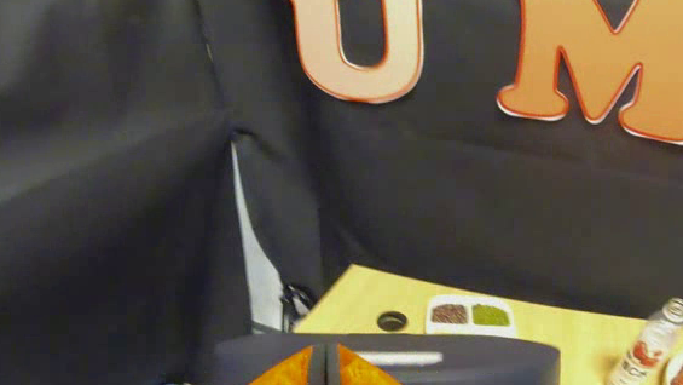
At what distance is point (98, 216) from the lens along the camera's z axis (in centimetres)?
62.6

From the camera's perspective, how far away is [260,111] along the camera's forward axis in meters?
0.947

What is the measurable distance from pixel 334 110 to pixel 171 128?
366 mm

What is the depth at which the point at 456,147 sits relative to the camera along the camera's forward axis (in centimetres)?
68.4

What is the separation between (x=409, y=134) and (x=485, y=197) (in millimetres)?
200

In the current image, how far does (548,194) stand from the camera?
1.999 feet

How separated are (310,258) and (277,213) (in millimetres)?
189

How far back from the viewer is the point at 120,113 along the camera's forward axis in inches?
26.07

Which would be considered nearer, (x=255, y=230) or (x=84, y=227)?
(x=84, y=227)

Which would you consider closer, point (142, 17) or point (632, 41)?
point (632, 41)

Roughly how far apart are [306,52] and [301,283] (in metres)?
0.793

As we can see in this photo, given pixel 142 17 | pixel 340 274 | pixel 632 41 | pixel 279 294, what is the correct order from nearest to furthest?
pixel 632 41
pixel 142 17
pixel 340 274
pixel 279 294

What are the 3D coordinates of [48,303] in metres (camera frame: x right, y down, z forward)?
(-0.527, 0.229, 0.524)

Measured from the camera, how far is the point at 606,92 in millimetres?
485

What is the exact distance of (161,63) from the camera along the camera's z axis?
754mm

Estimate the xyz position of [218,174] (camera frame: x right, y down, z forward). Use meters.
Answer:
(-0.321, -0.052, 0.967)

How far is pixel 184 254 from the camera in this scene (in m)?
0.905

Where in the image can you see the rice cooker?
(467,377)
